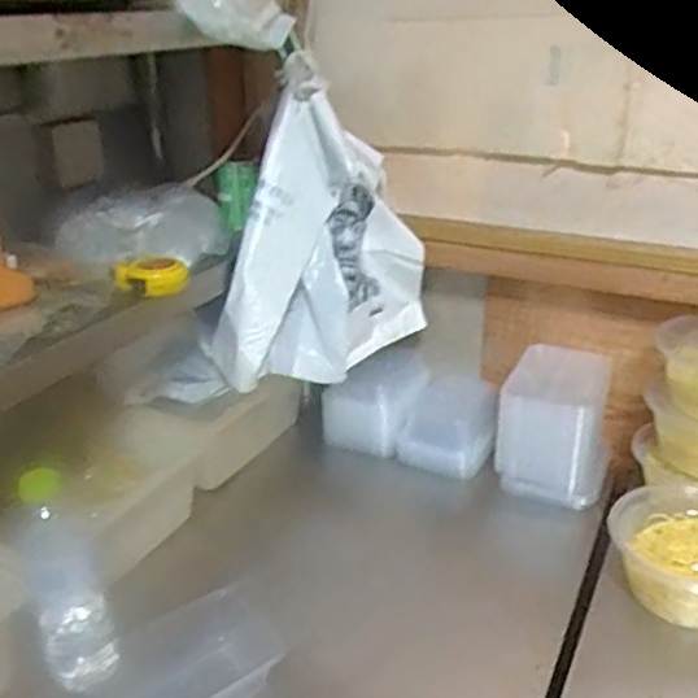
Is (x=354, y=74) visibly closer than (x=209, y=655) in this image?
No

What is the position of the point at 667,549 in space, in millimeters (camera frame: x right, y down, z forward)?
(342, 215, 804)

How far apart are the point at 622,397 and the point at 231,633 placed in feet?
2.068

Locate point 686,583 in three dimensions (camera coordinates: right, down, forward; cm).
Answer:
(34.7, 24.0, 76.8)

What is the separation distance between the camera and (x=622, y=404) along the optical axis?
1061mm

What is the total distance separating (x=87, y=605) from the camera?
71.7 centimetres

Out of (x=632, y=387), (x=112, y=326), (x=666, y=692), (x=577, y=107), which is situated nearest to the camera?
(x=666, y=692)

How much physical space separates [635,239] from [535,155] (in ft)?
0.547

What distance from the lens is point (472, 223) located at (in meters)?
1.043

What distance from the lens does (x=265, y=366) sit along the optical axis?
3.209 ft

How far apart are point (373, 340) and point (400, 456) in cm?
17.1

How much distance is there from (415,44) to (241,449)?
0.603m

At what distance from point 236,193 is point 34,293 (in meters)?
0.407

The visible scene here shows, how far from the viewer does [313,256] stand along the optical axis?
1.001 m

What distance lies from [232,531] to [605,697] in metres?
0.480

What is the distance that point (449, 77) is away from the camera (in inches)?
39.75

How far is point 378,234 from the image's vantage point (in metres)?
1.039

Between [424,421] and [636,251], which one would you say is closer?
[636,251]

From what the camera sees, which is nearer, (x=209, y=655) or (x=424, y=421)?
(x=209, y=655)

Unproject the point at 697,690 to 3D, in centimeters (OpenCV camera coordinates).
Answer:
(32.8, 32.1, 70.4)

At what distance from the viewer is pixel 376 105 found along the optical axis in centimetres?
106.3

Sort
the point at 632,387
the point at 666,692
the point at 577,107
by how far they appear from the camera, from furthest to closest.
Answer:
1. the point at 632,387
2. the point at 577,107
3. the point at 666,692

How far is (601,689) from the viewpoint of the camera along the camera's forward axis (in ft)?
2.273
